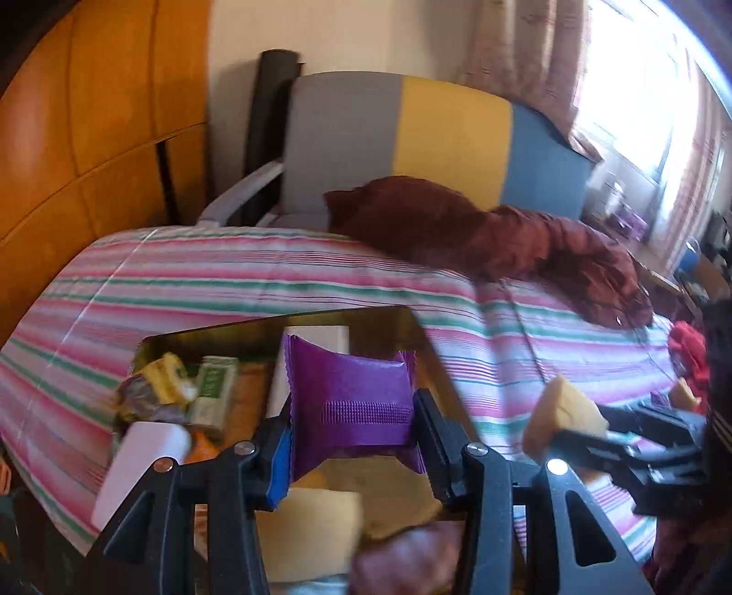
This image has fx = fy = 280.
Given the green packet at column 215, row 389 and the purple pouch at column 352, row 389, the farther one from the lens is the green packet.
Looking at the yellow packet at column 164, row 375 and the padded headboard at column 411, row 137, the one further back is the padded headboard.
In this image, the depth of the point at column 162, row 123 is roughly 65.7 cm.
Measured from the camera, the farther of the point at column 585, row 211 and the point at column 264, row 359 is the point at column 585, row 211.
The distance from the camera to the point at column 280, row 424 comes out to 9.0 cm.
